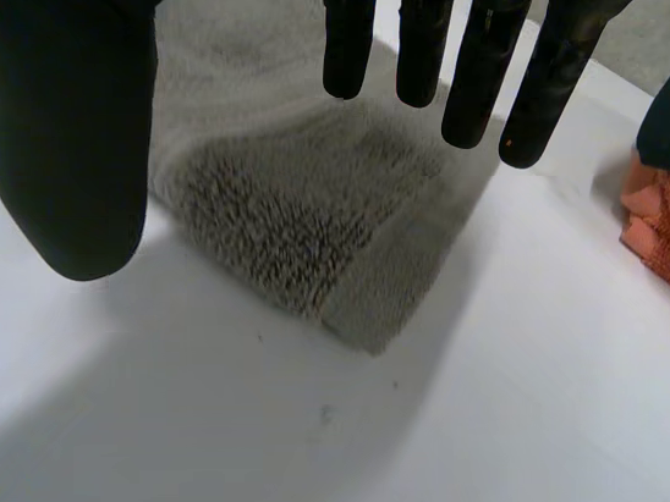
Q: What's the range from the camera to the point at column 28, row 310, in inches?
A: That's 4.6 inches.
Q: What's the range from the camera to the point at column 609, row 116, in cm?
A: Approximately 40.5 centimeters.
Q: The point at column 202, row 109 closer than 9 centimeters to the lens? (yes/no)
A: no
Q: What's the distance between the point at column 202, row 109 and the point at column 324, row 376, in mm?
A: That's roughly 119 millimeters.
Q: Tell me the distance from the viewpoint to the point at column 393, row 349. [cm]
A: Maybe 15.2 centimeters.
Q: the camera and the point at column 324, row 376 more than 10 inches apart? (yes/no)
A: no
